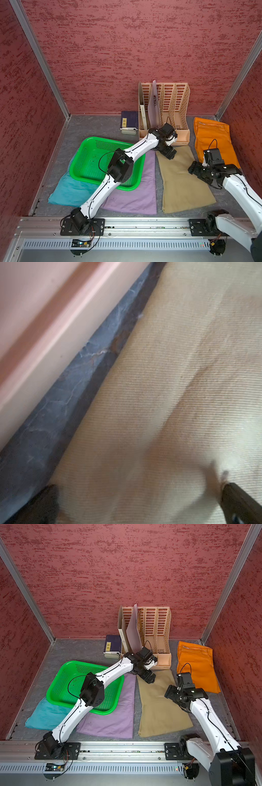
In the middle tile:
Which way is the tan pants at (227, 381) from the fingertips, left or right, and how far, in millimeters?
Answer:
right by 51 millimeters
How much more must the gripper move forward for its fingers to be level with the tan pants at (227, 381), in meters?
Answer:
0.030 meters
